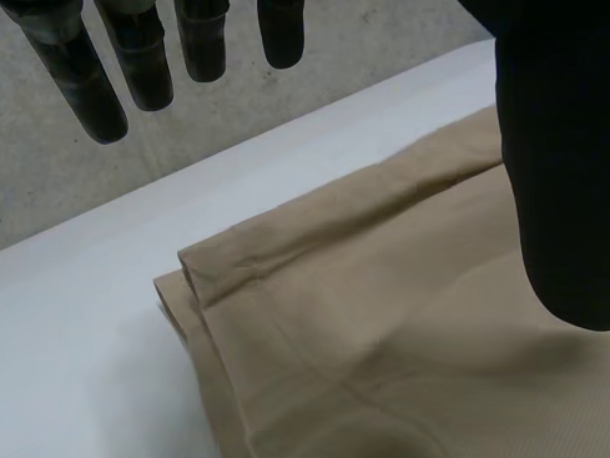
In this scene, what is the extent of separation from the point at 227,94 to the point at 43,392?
0.481 m

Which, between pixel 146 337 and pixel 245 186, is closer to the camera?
pixel 146 337

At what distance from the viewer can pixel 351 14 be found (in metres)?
0.793

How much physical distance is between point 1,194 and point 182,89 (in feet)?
0.868

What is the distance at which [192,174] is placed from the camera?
26.45 inches

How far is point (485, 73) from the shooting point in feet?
2.606

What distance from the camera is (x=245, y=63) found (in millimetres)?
718

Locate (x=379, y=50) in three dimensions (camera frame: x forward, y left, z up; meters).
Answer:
(0.838, -0.126, 0.300)

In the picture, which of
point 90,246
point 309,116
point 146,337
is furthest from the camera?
point 309,116

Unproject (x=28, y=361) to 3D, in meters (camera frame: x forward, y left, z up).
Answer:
(0.400, 0.232, -0.111)

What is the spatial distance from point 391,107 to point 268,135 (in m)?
0.188

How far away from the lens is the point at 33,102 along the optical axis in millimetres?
586

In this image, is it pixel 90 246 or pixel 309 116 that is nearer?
pixel 90 246

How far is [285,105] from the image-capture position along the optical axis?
30.10 inches

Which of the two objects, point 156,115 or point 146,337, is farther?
point 156,115

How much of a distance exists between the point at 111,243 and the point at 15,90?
0.722 feet

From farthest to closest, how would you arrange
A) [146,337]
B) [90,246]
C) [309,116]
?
[309,116] > [90,246] > [146,337]

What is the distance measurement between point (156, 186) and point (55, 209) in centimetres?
12.9

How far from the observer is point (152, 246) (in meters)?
0.522

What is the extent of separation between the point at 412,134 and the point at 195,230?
316 mm

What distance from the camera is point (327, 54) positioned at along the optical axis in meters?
0.786

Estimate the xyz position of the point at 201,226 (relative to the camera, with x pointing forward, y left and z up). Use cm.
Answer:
(54.1, 11.5, 0.2)

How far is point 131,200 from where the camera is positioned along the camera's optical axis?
63.9 cm
